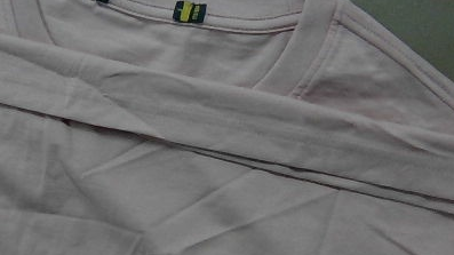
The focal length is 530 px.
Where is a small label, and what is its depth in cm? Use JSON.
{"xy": [186, 13], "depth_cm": 29.0}
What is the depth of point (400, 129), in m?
0.27
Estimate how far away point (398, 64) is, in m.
0.27
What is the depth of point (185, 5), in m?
0.29
